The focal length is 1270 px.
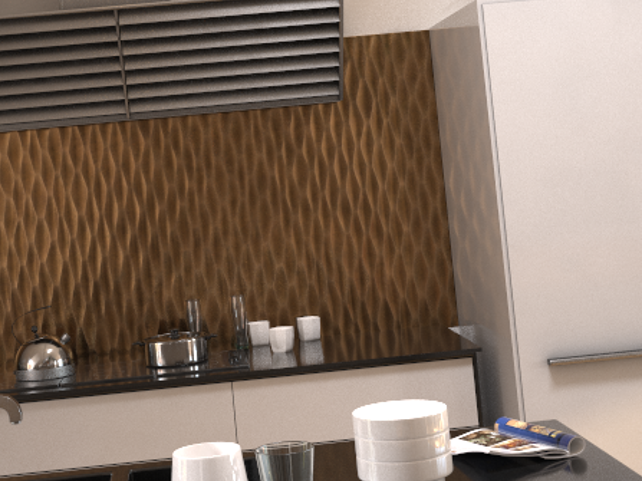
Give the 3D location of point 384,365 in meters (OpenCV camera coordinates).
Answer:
(0.20, 0.39, 4.08)

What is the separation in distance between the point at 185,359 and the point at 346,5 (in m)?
1.41

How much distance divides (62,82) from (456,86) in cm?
135

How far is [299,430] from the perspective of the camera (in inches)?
159

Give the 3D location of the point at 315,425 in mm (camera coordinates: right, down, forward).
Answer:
(-21, 569, 4046)

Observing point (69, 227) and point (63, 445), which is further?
point (69, 227)

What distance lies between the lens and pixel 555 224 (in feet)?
12.8

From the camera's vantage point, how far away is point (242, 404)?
4.02 meters

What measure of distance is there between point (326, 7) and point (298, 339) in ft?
3.93

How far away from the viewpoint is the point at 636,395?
396 cm

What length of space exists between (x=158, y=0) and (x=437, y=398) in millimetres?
1587

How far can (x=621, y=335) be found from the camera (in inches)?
155

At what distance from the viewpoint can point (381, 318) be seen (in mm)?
4663

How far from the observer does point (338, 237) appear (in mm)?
4633

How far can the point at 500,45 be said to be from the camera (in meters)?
3.86

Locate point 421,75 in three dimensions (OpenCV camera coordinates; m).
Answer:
(0.37, -0.60, 4.63)

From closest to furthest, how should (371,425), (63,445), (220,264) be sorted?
(371,425), (63,445), (220,264)

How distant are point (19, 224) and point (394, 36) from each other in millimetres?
1513

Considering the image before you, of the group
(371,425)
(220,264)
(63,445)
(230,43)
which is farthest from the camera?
(220,264)

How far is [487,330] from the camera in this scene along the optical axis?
4.23 metres

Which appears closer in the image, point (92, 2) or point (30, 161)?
point (92, 2)

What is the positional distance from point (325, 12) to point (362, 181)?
67 centimetres

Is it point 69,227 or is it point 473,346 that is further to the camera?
point 69,227
